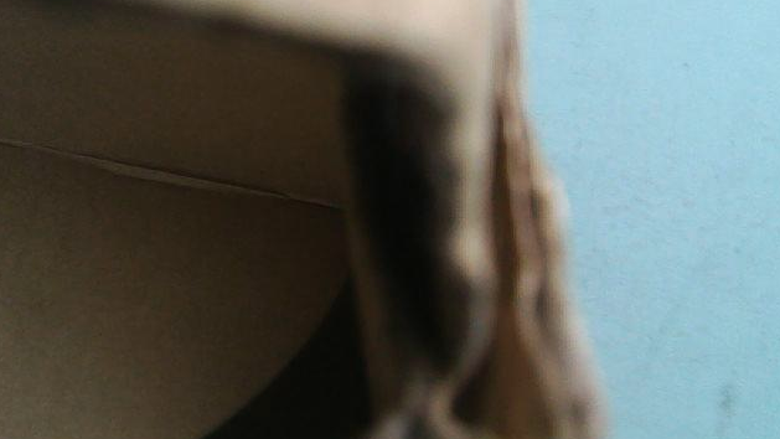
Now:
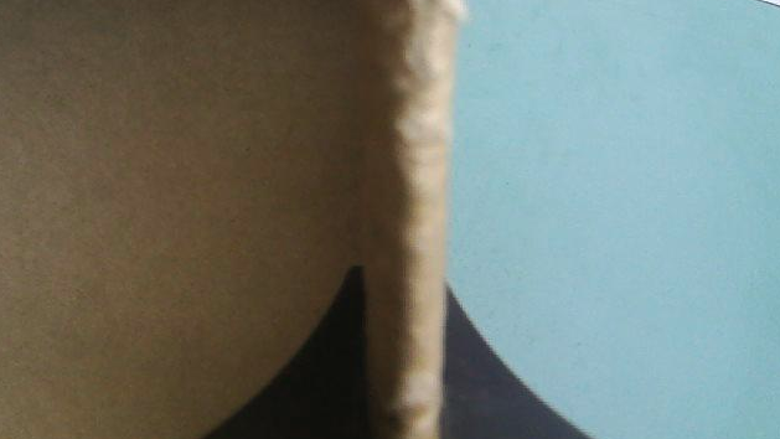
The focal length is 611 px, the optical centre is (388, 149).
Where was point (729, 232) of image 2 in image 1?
out of view
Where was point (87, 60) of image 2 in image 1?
out of view
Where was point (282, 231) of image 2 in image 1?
out of view
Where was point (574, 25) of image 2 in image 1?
out of view
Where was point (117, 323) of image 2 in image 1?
out of view
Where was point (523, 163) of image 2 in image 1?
out of view
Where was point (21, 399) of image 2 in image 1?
out of view
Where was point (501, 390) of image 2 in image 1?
on the gripper
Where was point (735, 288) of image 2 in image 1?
out of view
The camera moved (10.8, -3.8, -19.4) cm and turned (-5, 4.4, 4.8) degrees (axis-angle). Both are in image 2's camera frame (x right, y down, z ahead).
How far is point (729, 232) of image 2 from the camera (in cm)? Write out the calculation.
In image 1: out of view, so can't triangulate
Depth: about 48.6 cm
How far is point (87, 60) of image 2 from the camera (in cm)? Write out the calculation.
In image 1: out of view, so can't triangulate
Depth: about 15.1 cm
